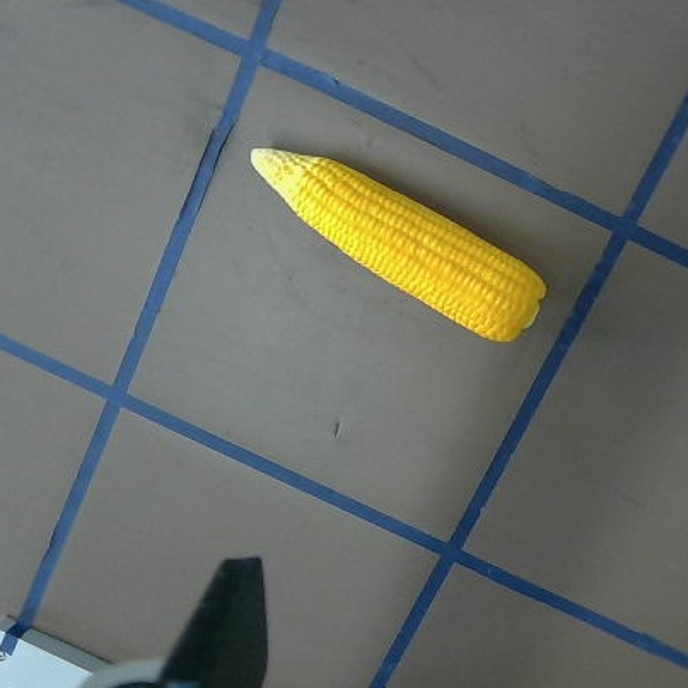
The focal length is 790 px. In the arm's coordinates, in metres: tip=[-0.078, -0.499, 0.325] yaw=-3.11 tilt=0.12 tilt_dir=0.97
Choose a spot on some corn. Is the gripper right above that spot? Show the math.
Corn: at (420, 251)
Where the gripper would land: (495, 294)
Offset right in the image ≈ -0.040 m
Offset up in the image ≈ 0.023 m
Image right, in the arm's axes = (cos(yaw), sin(yaw)) = (cos(-3.11), sin(-3.11)) = (-1.000, -0.032)
Image up, in the arm's axes = (-sin(yaw), cos(yaw)) = (0.032, -1.000)
Move = offset right * image right + offset up * image up = -0.040 * (-1.000, -0.032) + 0.023 * (0.032, -1.000) = (0.041, -0.022) m
Goal = tip + move = (-0.078, -0.499) + (0.041, -0.022) = (-0.037, -0.521) m
Length of the move = sqrt(0.041^2 + (-0.022)^2) = 0.047 m
Lined up (within 0.02 m)? 0.047 >= 0.02, so no
